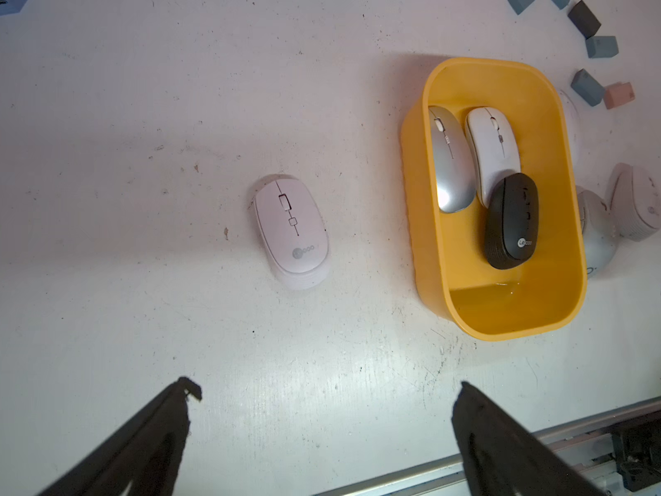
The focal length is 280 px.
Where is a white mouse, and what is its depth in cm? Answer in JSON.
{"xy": [291, 232], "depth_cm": 24.6}
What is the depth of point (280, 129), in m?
0.281
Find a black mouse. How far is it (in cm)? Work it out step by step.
Position in the image: (511, 223)
Opposite edges: (509, 268), (514, 173)
Size in the image = √((514 − 509)² + (268 − 173)²) = 95 px
Actual size ≈ 9.5 cm
Depth = focal length × actual size / size in the image = 280 × 9.5 / 95 = 28.0 cm
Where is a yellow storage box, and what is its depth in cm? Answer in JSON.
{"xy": [514, 309], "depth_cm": 29.5}
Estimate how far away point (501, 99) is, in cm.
31.1
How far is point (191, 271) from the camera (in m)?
0.251
